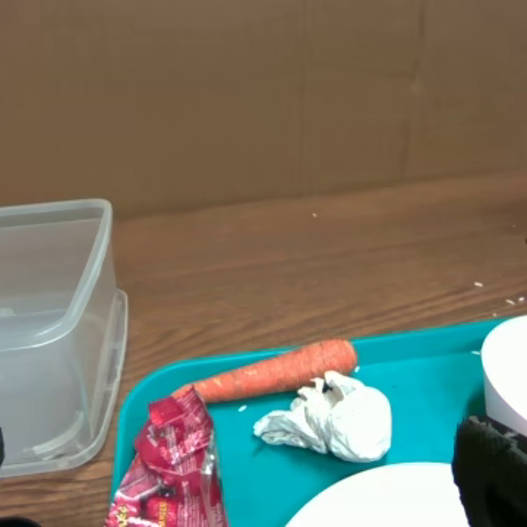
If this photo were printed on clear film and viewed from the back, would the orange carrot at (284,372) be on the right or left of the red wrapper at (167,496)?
left
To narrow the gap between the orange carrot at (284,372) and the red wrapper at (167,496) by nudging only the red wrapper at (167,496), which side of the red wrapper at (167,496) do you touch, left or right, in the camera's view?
left
